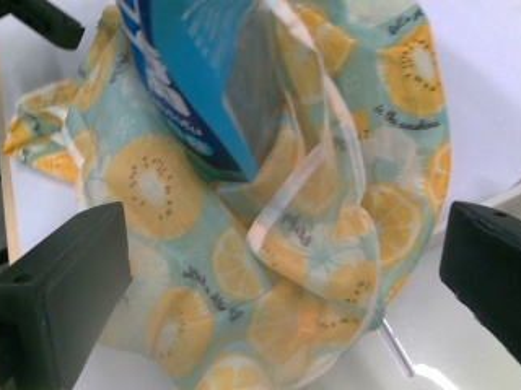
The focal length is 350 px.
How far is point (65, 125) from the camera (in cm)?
21.3
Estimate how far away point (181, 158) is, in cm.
15.7
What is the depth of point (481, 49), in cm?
27.3
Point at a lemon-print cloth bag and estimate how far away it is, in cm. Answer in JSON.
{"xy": [274, 257], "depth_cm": 15.6}
